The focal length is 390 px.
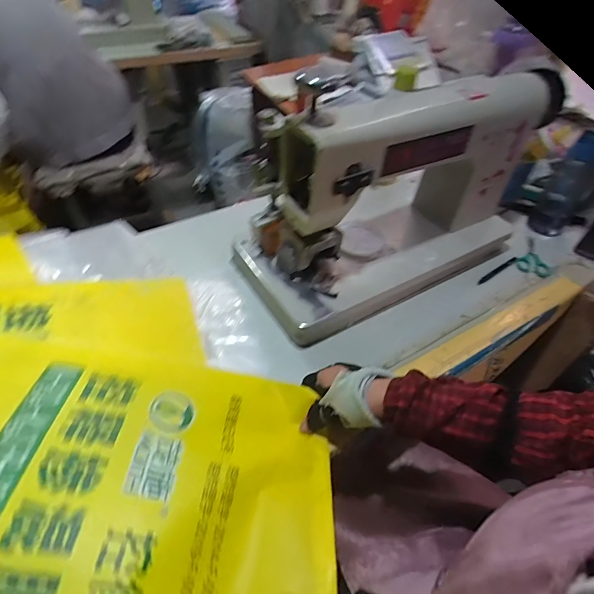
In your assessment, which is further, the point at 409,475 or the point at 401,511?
the point at 409,475

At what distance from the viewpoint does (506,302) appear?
2.332 ft

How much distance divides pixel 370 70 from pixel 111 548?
139.1 centimetres

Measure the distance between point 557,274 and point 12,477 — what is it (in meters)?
0.897

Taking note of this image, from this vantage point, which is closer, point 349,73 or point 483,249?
point 483,249

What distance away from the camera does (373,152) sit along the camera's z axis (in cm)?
50.9

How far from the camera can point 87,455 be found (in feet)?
1.284

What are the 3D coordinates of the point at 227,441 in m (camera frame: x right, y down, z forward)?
(-0.080, 0.164, 0.449)

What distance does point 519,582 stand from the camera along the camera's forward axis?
219mm

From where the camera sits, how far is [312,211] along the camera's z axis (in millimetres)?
544

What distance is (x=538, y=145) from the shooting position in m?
0.838

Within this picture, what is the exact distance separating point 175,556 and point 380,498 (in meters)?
0.309

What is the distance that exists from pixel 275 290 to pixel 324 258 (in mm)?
97

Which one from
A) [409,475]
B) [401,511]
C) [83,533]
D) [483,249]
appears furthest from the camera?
[483,249]

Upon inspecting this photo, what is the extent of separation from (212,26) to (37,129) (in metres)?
1.285

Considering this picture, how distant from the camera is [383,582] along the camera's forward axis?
1.371 ft

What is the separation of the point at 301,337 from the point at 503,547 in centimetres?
38.0

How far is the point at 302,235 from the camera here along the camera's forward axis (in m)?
0.577

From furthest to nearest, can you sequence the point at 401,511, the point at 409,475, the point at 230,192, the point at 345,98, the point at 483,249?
the point at 230,192 > the point at 345,98 > the point at 483,249 > the point at 409,475 > the point at 401,511

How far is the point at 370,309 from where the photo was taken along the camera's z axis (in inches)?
25.95

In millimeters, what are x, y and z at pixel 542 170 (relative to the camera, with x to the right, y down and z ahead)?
(579, -300, 931)

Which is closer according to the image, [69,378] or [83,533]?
[83,533]

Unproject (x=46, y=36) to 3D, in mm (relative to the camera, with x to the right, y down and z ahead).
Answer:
(-673, -701, 1060)
